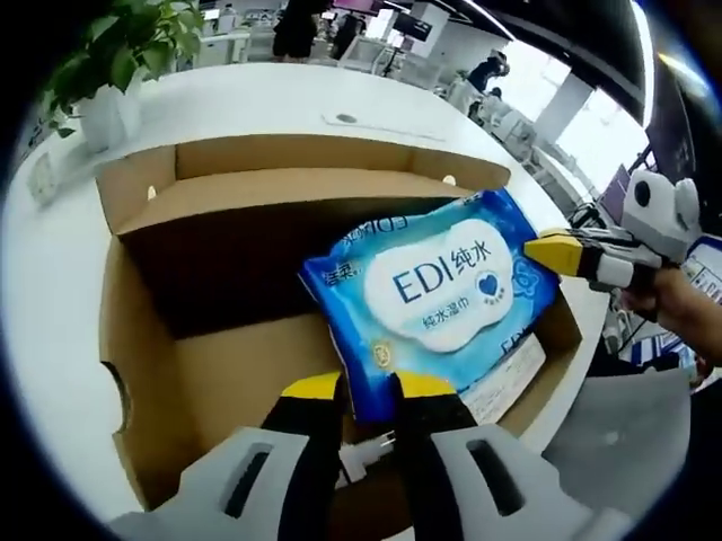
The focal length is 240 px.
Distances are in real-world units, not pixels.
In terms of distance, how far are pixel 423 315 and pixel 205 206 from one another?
12.8 cm

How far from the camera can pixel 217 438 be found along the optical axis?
100mm

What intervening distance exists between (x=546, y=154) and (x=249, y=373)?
2630 millimetres

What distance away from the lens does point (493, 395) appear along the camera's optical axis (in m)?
0.116

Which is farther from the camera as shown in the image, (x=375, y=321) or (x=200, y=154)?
(x=200, y=154)

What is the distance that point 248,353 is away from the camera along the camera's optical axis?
0.143 m

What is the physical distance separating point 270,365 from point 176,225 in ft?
0.354

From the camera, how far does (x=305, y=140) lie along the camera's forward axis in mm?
227

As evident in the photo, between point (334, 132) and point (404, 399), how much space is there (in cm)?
38.6

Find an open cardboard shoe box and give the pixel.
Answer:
(282, 186)

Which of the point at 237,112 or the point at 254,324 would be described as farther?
the point at 237,112

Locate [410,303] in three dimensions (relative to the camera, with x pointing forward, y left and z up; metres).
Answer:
(0.127, -0.022, -0.019)

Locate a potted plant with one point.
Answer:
[102,68]

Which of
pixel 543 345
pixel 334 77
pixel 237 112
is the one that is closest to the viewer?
pixel 543 345

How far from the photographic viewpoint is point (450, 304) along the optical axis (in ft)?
0.434

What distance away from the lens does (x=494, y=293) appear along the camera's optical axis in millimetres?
141

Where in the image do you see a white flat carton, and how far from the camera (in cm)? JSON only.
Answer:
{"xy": [508, 378], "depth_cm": 12.5}

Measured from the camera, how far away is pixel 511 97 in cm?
343.4

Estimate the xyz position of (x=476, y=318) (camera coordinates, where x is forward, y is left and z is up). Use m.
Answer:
(0.133, -0.065, -0.031)

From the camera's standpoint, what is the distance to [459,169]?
24.0 cm
